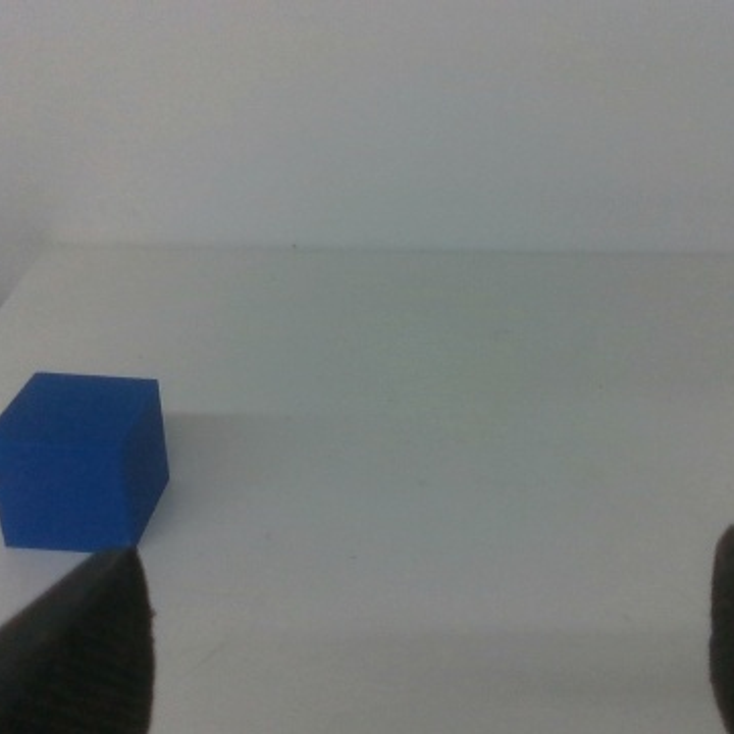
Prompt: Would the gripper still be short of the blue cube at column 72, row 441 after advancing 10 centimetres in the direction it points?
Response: Yes

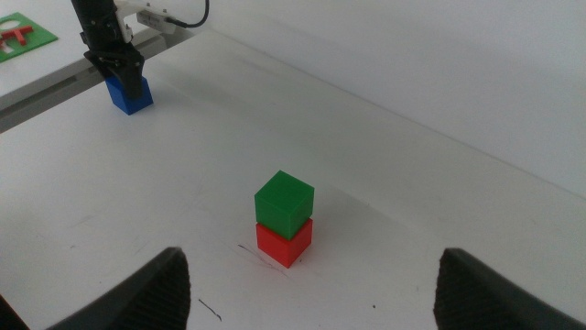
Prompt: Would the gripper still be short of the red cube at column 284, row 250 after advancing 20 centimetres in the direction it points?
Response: Yes

